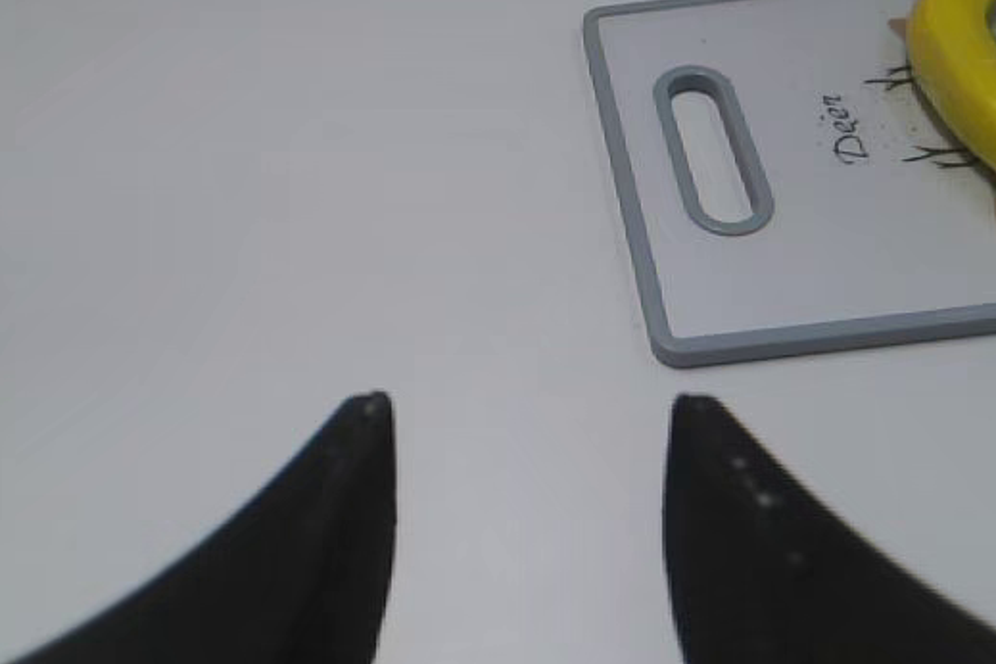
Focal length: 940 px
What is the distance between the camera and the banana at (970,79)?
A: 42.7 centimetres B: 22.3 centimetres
A
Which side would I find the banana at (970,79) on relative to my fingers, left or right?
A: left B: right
B
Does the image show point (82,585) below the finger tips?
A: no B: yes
B
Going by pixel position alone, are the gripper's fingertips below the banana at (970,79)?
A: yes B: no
A
